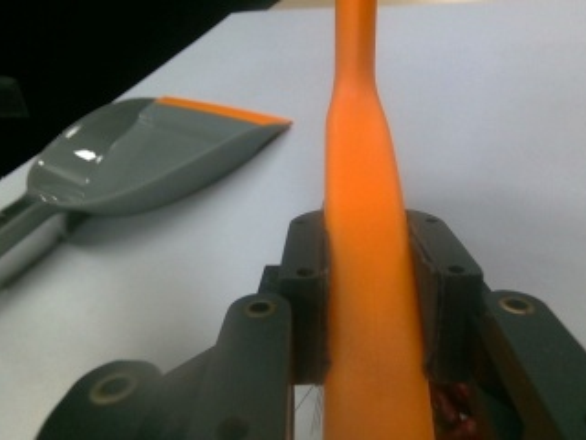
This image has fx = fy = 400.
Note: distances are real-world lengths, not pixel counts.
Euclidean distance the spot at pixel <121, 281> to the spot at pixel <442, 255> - 8 in
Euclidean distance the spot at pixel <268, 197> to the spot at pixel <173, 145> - 5 in
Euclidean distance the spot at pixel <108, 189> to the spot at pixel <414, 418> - 12 in
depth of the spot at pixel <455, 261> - 3 in
